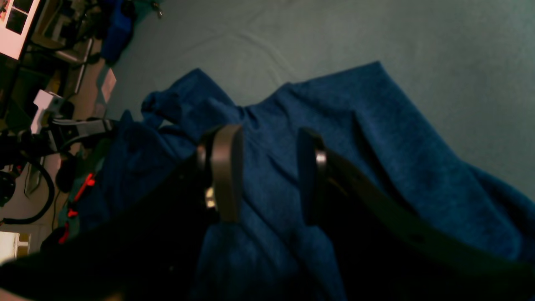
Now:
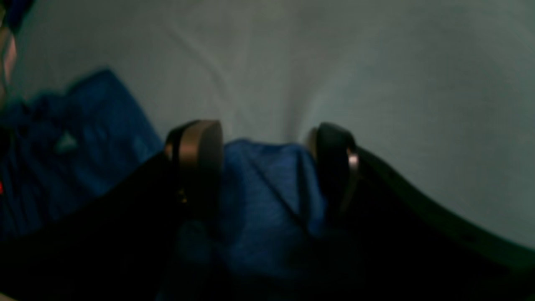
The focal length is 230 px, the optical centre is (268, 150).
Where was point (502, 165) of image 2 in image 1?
[447, 75]
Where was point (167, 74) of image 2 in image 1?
[254, 72]
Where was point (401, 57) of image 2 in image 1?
[389, 36]
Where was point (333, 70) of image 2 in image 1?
[353, 49]
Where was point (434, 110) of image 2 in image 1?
[408, 57]
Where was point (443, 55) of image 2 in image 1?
[410, 31]
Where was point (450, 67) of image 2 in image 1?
[414, 35]
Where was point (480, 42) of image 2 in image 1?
[427, 21]
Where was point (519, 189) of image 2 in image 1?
[458, 84]
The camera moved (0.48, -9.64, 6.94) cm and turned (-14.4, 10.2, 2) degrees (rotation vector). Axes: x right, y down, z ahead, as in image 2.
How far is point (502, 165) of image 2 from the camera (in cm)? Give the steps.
Match in image 1: (447, 75)
Lens distortion: small
Corrected for the turn = (447, 75) rotated by (14.4, -10.2, -2) degrees = (401, 12)
Disparity in y = 12 − 165 = -153 px
Pixels from centre = 12 − 150 = -138 px
Depth = (focal length × move down − pixels from centre × move ahead) / disparity = (230 × (-9.64) − (-138) × 6.94) / (-153) = (-2217.2 − (-957.72)) / (-153) = -1259.48 / (-153) = 8.2 cm
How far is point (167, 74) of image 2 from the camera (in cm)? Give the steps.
Match in image 1: (254, 72)
Lens distortion: small
Corrected for the turn = (254, 72) rotated by (14.4, -10.2, -2) degrees = (203, -3)
Disparity in y = -3 − 74 = -77 px
Pixels from centre = -3 − 150 = -153 px
Depth = (focal length × move down − pixels from centre × move ahead) / disparity = (230 × (-9.64) − (-153) × 6.94) / (-77) = (-2217.2 − (-1061.82)) / (-77) = -1155.38 / (-77) = 15.0 cm
